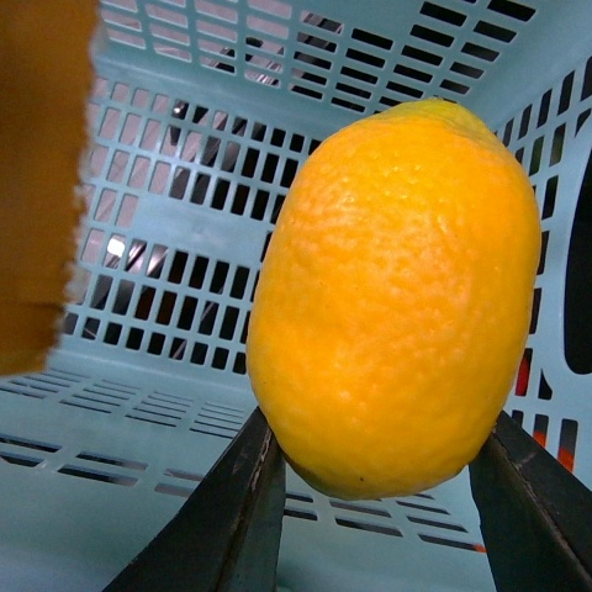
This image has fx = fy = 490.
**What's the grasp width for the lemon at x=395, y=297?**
approximately 4.6 centimetres

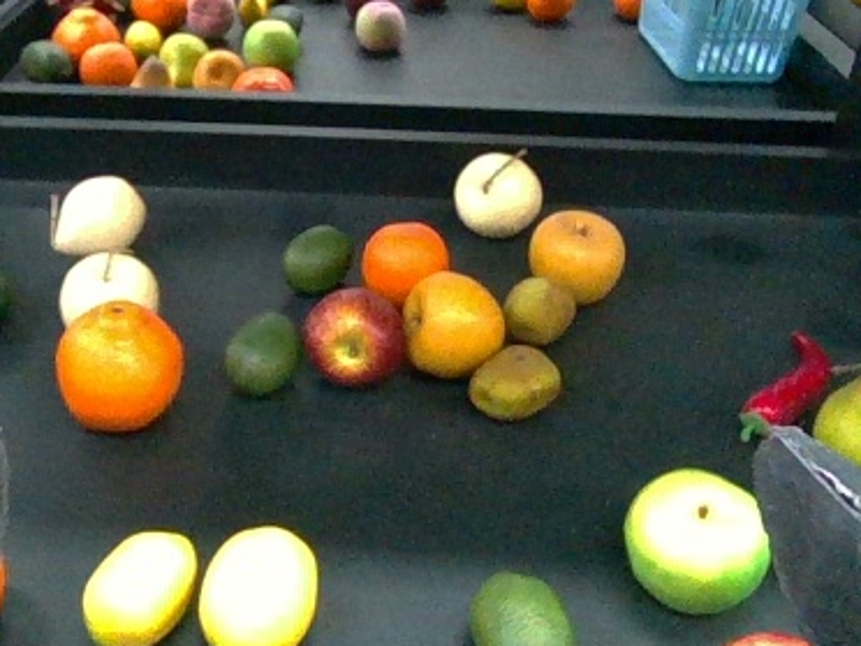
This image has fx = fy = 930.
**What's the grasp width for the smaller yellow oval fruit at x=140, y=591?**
approximately 5.9 centimetres

